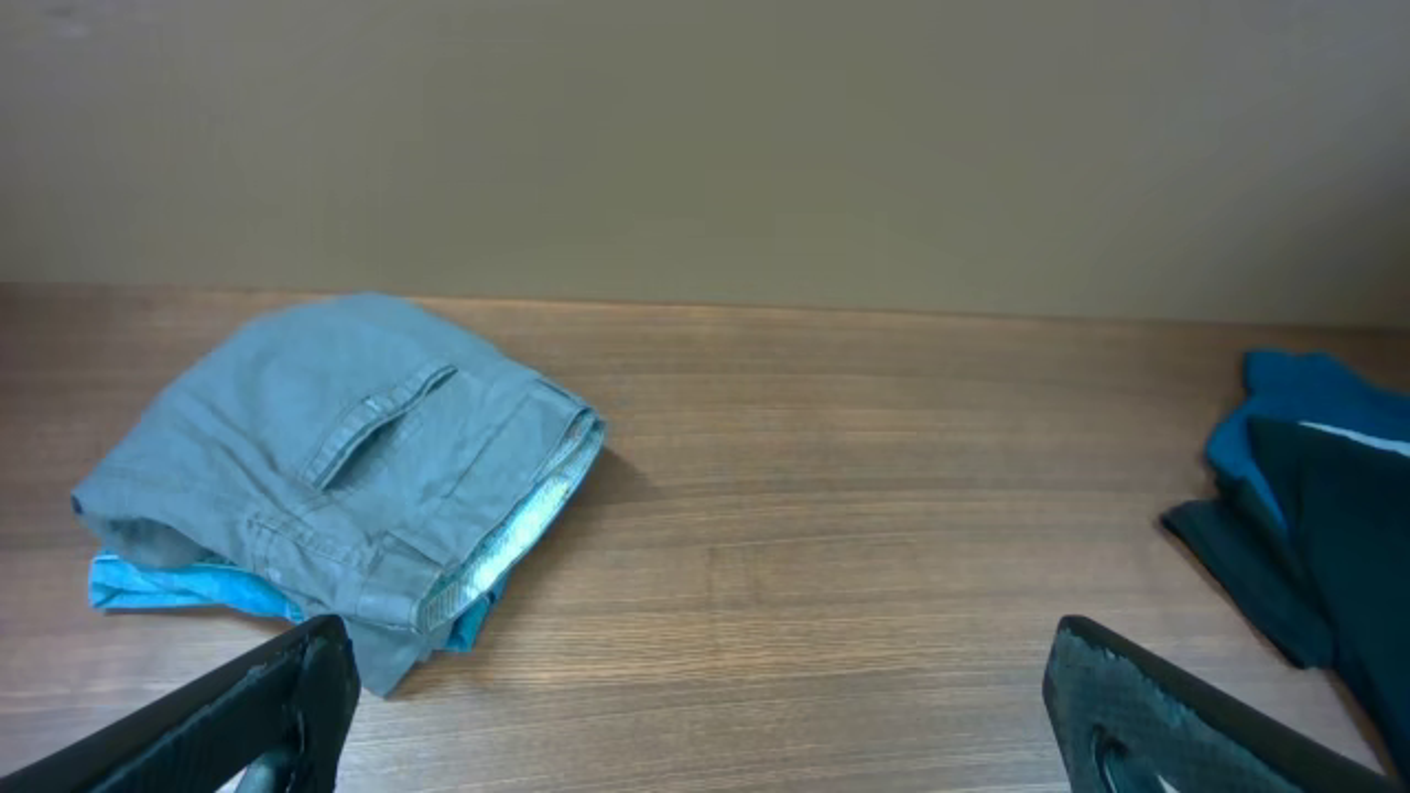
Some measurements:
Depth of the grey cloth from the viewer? roughly 47.3 cm
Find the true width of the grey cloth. roughly 24.8 cm
